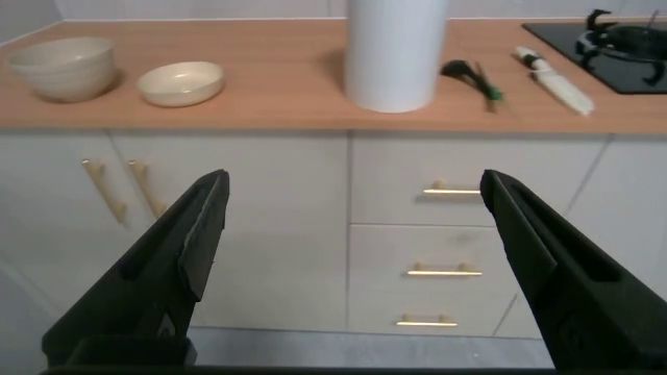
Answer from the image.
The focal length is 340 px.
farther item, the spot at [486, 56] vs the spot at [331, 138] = spot at [486, 56]
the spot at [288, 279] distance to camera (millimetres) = 752
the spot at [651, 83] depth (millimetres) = 551
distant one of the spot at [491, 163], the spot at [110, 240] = spot at [110, 240]
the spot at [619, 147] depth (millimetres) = 501
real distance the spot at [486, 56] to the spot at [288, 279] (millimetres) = 611
